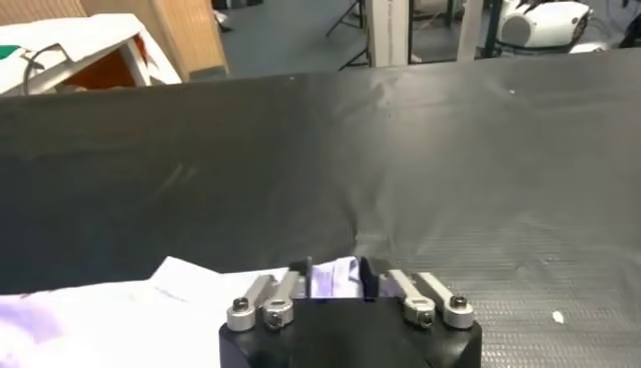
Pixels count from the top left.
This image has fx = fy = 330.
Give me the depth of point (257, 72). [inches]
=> ~104.6 in
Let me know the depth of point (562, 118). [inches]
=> ~12.9 in
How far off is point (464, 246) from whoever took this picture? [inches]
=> ~9.1 in
